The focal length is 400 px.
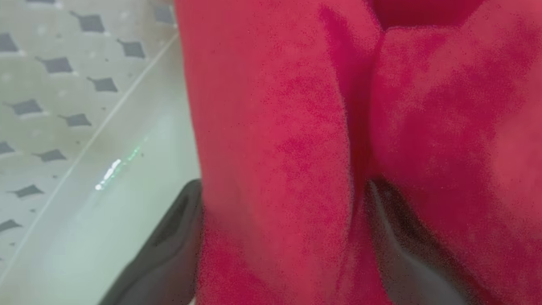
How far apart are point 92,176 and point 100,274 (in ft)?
0.114

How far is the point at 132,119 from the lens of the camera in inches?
5.52

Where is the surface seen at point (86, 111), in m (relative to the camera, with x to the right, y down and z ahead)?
(-0.060, -0.014, 0.133)

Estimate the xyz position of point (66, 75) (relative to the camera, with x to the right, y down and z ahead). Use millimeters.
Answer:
(-61, -23, 120)

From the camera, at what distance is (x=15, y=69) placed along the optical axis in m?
0.108

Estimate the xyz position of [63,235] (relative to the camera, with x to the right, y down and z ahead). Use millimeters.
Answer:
(-73, 29, 145)

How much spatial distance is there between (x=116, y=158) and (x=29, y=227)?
0.039 meters

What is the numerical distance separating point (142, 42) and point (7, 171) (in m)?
0.059

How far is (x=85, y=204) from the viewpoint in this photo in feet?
0.472

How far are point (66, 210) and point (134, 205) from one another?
0.025m

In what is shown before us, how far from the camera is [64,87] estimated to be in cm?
12.2

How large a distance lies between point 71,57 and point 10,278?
0.086 m

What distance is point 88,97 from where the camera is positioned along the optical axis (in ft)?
0.426

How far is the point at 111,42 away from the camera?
12.3cm

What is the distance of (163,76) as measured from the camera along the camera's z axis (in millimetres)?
138

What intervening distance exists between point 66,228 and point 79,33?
0.233ft

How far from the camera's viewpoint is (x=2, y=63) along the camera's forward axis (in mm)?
104

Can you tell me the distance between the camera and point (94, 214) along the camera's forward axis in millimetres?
144
